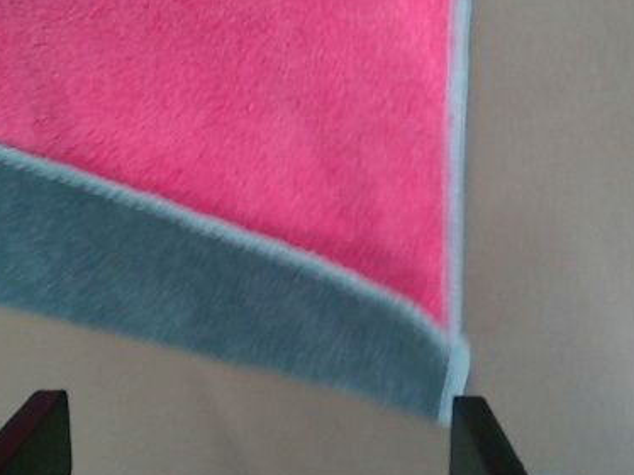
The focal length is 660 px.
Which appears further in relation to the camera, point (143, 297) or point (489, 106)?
point (143, 297)

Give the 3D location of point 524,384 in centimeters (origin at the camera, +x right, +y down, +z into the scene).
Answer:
(6.7, 4.7, 21.9)

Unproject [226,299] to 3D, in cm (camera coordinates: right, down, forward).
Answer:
(-3.1, 2.1, 22.8)

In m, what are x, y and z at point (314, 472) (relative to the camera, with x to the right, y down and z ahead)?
(-0.001, 0.083, 0.242)

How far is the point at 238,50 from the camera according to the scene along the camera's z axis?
0.204m

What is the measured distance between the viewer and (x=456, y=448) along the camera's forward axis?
146mm

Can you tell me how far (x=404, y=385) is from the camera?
8.77 inches

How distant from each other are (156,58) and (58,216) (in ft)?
0.221

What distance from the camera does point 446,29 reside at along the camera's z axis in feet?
0.630

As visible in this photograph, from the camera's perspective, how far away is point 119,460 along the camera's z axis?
25.8cm

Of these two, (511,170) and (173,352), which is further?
(173,352)

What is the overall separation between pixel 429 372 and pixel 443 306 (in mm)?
22

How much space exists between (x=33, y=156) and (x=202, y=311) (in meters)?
0.080

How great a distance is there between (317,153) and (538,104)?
2.72 inches

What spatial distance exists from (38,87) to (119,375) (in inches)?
4.27

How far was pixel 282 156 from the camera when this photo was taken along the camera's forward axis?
21.2 centimetres

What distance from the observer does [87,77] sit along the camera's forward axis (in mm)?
219

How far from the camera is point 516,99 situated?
0.642 feet

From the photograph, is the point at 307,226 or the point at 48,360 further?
the point at 48,360

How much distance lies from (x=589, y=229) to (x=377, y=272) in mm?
67

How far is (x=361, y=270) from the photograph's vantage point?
0.217 meters
